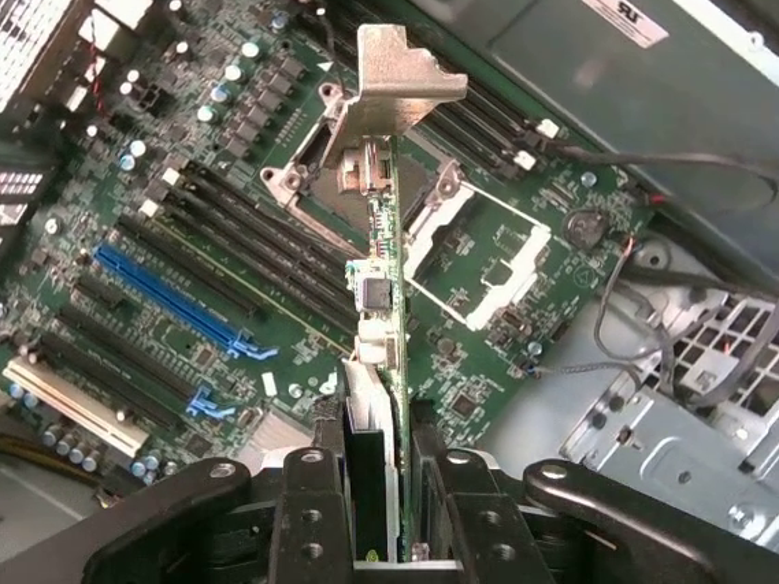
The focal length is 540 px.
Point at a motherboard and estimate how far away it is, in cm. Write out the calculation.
Location: (167, 327)
Opposite edges: (98, 468), (439, 29)
Span in the image = sqrt((439 - 98)^2 + (468 - 29)^2) = 556 px
Physical span ≈ 31.6 cm
Depth = focal length * physical span / span in the image = 540 * 31.6 / 556 = 30.7 cm
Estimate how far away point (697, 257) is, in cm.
32.6
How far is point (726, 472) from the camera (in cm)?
23.9
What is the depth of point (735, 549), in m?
0.078
